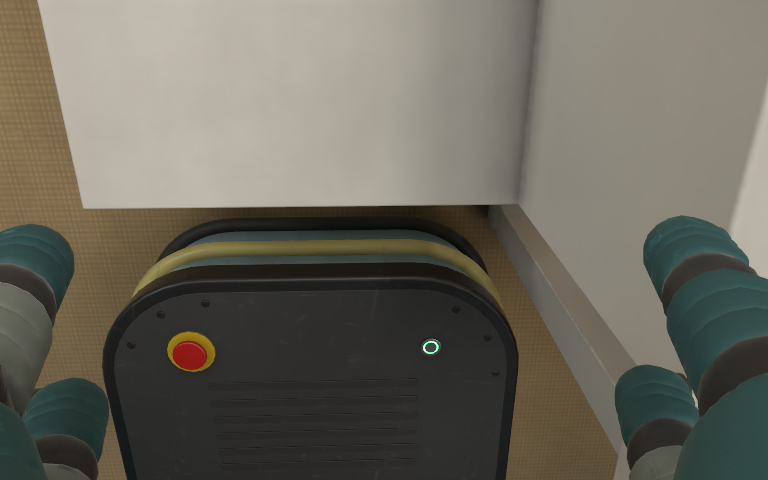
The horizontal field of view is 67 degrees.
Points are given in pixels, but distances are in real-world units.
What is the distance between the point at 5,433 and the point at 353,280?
1.639 ft

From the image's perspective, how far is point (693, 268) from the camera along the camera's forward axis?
0.324ft

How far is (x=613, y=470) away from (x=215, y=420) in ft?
2.39

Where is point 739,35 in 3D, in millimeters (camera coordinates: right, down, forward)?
(115, -66, 186)

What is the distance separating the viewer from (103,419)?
12.5cm

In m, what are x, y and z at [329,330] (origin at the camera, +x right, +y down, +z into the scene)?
(-0.055, 0.091, 0.580)

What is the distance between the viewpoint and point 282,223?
692 millimetres

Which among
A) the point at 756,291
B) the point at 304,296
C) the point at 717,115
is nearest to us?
the point at 756,291

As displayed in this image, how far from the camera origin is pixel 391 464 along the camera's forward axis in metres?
0.65

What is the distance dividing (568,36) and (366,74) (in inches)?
5.48

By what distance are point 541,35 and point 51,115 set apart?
2.043ft

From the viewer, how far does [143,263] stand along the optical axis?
0.81 meters

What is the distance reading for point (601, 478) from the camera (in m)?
1.01

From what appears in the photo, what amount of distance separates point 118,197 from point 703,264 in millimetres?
425

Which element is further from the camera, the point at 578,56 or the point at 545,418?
the point at 545,418

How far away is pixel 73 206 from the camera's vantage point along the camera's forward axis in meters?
0.77

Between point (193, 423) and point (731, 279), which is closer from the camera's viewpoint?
point (731, 279)

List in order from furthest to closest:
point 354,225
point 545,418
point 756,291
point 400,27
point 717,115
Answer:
point 545,418 > point 354,225 > point 400,27 > point 717,115 > point 756,291

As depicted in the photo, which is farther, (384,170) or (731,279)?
(384,170)

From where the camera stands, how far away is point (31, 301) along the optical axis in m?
0.09

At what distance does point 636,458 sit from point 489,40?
1.117ft

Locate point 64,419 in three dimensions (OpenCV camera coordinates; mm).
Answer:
(-64, 36, 116)

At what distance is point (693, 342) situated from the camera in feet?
0.28
